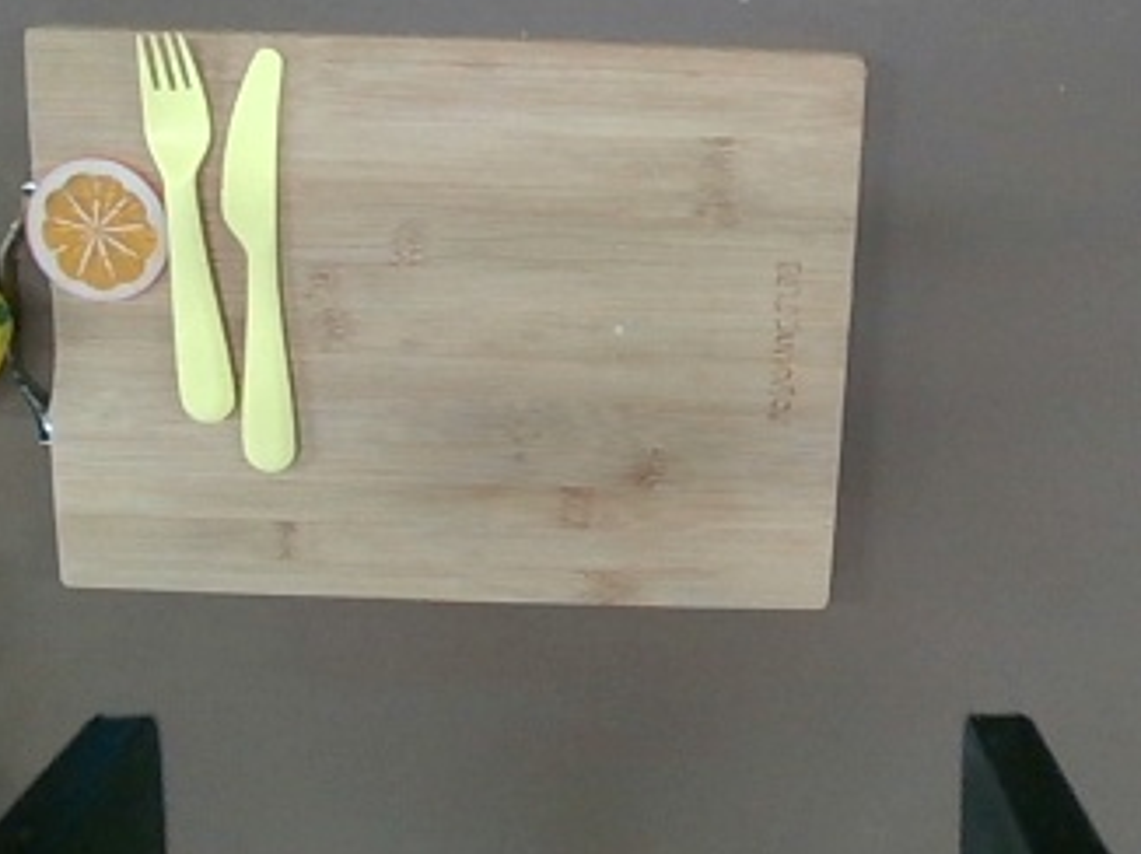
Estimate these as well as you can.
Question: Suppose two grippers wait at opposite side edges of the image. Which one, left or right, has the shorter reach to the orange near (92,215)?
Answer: Left

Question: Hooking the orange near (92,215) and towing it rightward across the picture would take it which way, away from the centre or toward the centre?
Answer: Toward the centre

